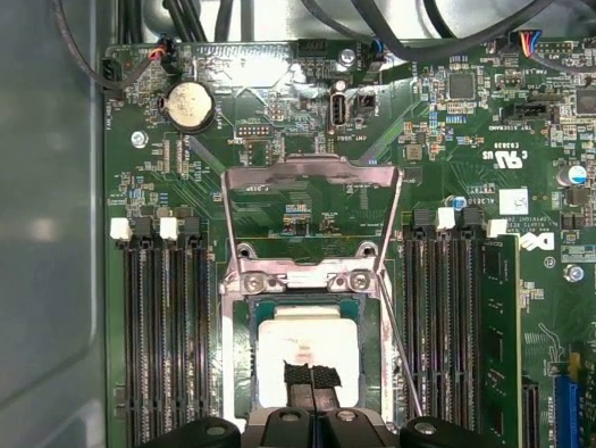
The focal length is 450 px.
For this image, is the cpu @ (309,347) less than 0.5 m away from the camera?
yes
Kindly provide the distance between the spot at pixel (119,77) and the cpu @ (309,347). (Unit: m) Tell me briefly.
Around 0.15 m, point to point.
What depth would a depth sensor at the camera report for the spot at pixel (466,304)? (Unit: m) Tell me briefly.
About 0.20 m from the camera.
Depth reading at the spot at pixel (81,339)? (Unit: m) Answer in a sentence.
That's 0.18 m.
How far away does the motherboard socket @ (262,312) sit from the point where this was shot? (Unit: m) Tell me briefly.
Approximately 0.20 m.
